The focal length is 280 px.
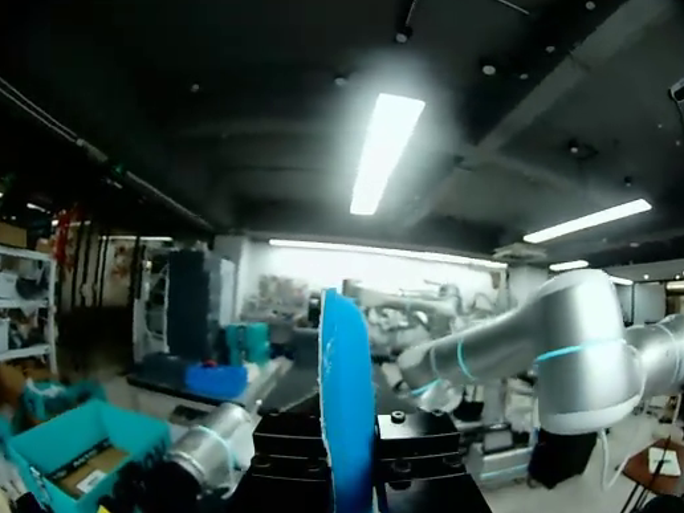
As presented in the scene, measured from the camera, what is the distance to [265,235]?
635.9 centimetres

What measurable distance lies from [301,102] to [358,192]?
4.016ft

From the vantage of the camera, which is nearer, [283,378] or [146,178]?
[283,378]

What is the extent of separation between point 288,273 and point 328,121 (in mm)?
4397

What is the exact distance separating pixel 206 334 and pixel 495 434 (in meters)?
2.001

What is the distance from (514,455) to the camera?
1244 mm

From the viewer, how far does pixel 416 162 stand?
3.772 m

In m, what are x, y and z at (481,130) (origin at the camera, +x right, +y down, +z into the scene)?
(1.442, -1.389, 2.502)

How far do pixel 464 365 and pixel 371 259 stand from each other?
6181 millimetres

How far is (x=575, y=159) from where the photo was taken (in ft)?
8.591

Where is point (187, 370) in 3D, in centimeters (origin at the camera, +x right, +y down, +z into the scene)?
(-86.2, 59.4, 127.6)

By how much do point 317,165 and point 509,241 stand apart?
4.574 m

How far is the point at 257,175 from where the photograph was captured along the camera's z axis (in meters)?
4.685

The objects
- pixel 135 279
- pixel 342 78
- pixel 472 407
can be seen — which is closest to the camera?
pixel 472 407

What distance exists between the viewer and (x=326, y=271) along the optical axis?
6.538 m

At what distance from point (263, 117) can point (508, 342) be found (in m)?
3.132

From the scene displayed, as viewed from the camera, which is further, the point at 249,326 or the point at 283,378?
the point at 249,326

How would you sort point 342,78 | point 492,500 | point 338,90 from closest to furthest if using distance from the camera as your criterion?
point 492,500
point 342,78
point 338,90

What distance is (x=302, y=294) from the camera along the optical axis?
652.8 centimetres

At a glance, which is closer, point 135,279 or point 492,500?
point 492,500

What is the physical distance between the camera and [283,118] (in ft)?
9.015

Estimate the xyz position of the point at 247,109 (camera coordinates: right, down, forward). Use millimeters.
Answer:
(-1059, -1657, 2685)

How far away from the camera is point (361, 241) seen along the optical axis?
6.206m
